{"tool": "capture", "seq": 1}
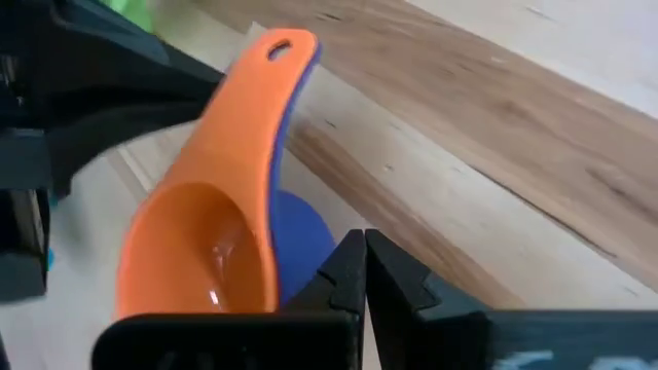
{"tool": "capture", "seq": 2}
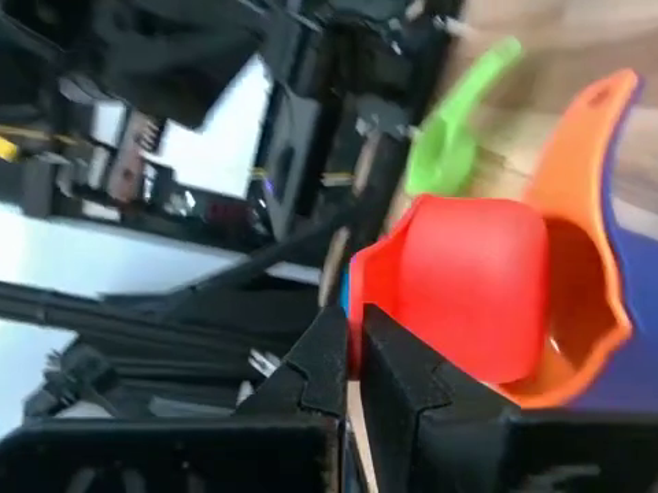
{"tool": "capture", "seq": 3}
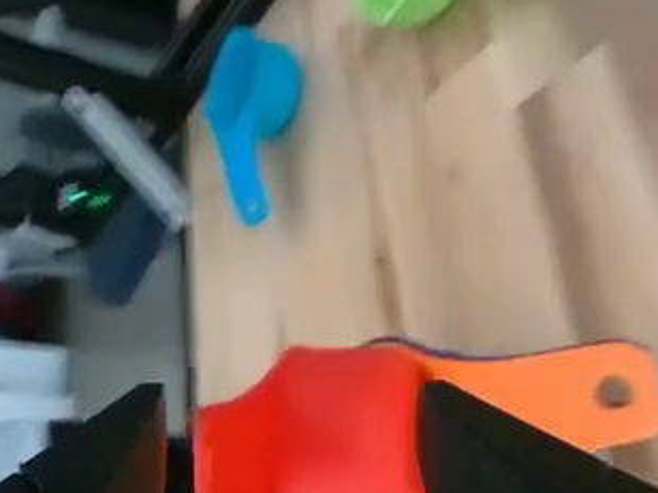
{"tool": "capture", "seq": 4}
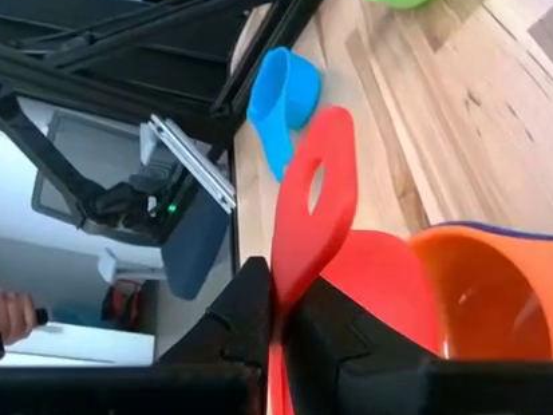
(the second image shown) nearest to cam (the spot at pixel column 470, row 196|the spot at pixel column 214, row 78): The spot at pixel column 214, row 78
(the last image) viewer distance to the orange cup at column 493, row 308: 7.4 in
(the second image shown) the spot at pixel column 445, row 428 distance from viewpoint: 2.0 in
